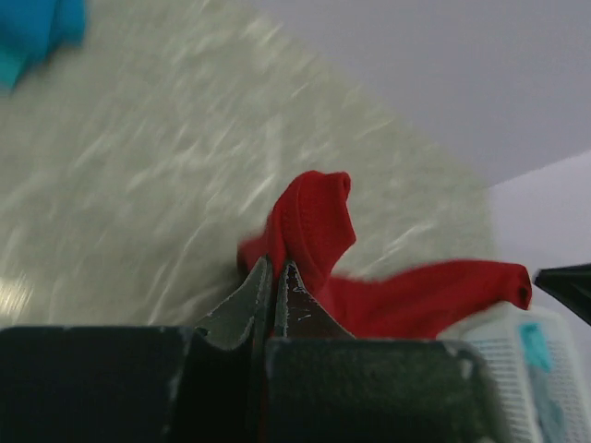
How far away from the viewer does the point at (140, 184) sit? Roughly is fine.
Depth: 36 cm.
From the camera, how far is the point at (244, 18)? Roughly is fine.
Looks like 54 cm.
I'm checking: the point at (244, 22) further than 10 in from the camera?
yep
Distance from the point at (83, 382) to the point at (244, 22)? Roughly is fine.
Straight line: 60 cm.
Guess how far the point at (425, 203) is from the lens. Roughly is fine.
Its depth is about 71 cm.
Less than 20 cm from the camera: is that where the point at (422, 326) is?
nope
